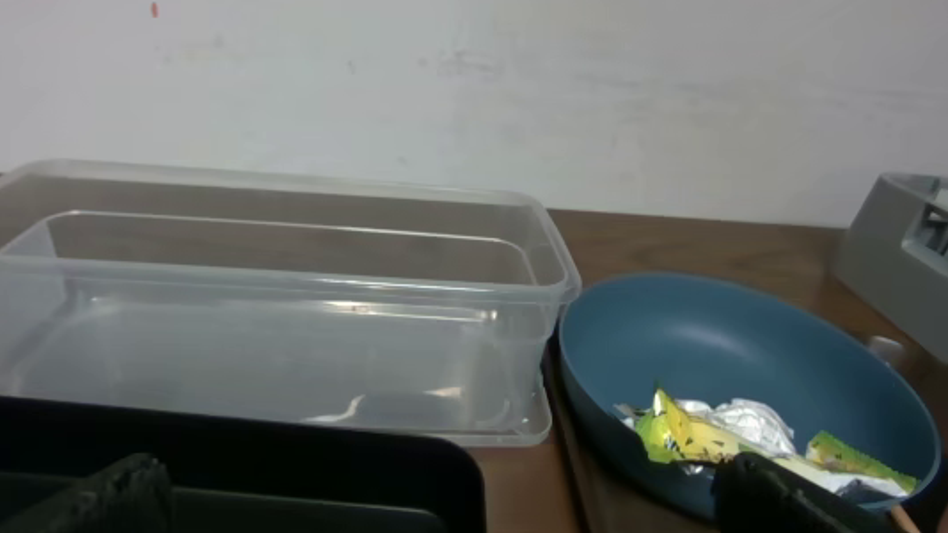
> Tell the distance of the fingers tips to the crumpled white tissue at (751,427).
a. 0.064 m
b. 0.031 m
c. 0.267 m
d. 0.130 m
c.
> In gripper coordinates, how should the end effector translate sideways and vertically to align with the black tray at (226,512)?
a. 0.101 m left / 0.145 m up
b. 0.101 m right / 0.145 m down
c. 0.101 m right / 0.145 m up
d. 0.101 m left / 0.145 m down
d.
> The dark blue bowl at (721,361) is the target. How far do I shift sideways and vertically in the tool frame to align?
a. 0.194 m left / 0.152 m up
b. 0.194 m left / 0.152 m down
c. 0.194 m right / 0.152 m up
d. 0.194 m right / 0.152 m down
d.
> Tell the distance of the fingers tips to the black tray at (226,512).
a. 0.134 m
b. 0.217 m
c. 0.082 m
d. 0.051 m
b.
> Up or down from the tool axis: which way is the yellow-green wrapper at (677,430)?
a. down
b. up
a.
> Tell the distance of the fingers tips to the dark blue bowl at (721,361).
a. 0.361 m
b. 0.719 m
a.
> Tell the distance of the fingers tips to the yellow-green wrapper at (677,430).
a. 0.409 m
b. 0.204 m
b.
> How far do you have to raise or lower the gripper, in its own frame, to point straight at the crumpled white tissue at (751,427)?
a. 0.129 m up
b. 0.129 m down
b.
